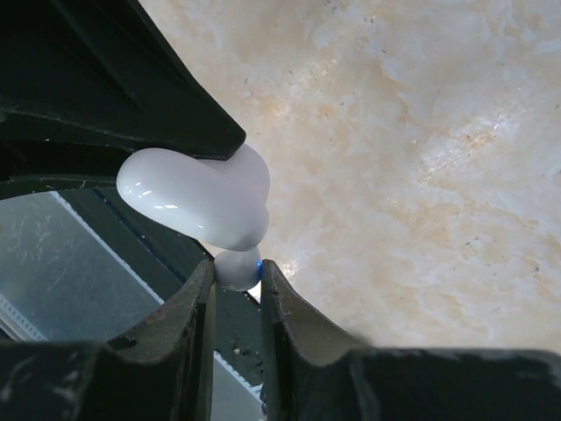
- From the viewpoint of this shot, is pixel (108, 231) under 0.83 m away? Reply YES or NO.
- YES
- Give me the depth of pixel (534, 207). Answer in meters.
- Around 0.291 m.
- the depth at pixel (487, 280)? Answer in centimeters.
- Close to 33.0 cm.
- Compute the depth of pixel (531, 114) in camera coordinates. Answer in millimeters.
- It's about 265 mm away.
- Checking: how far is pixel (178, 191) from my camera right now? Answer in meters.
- 0.115 m from the camera.
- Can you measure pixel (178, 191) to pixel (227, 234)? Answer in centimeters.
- roughly 2.1 cm
